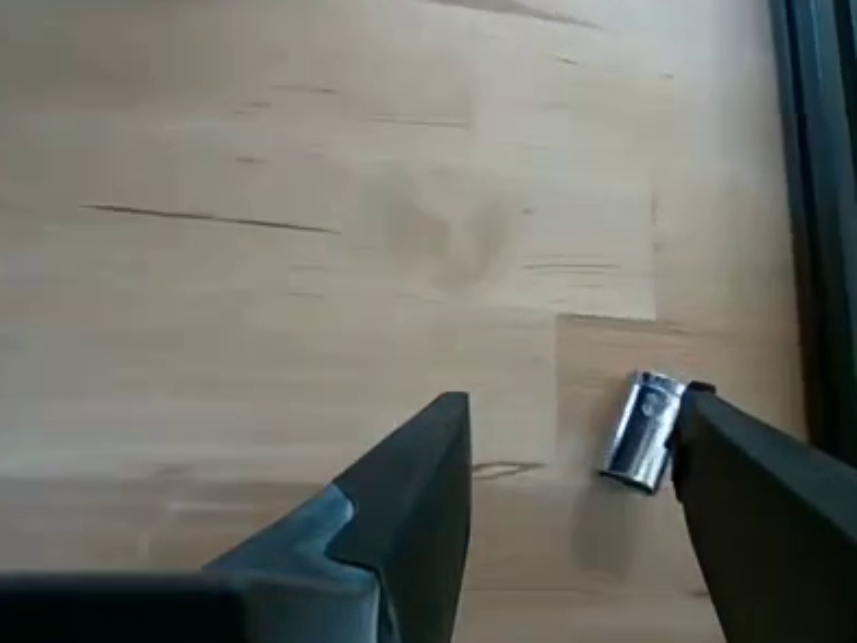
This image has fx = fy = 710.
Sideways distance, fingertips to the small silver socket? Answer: Right: 0.8 inches.
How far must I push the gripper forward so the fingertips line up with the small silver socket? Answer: ~2.1 inches.
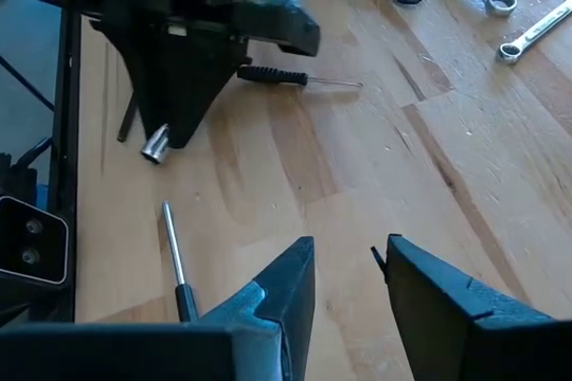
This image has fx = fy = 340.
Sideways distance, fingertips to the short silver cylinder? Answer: Left: 4.9 inches.
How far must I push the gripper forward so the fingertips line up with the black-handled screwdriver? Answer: ~6.8 inches.
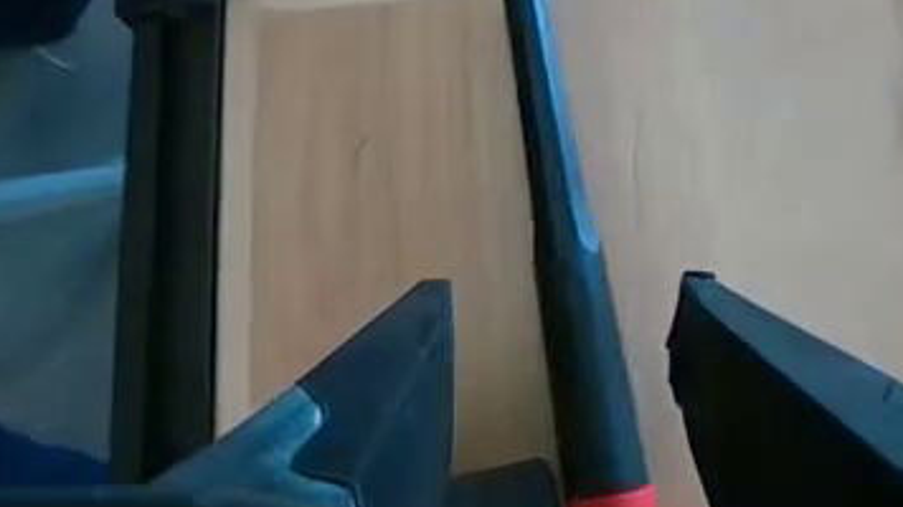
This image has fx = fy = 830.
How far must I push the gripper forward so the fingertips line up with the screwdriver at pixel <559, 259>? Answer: ~1.5 inches.
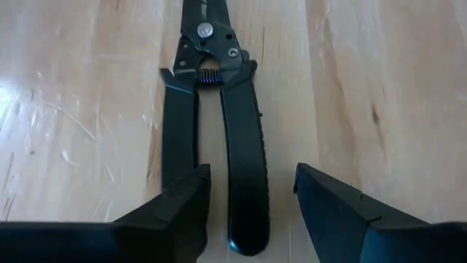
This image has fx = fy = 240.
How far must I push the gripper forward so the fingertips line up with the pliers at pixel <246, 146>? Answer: ~0.3 inches.
